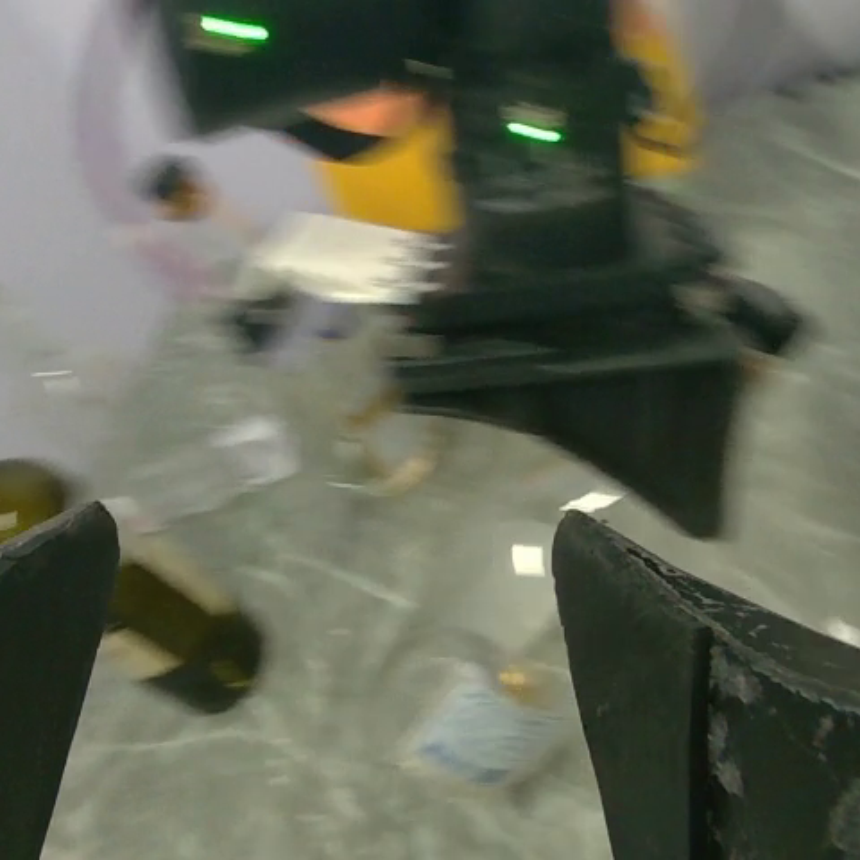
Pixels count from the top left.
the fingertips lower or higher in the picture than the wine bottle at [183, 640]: Higher.
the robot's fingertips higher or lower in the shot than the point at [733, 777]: Higher.
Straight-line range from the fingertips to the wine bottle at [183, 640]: 329 mm.
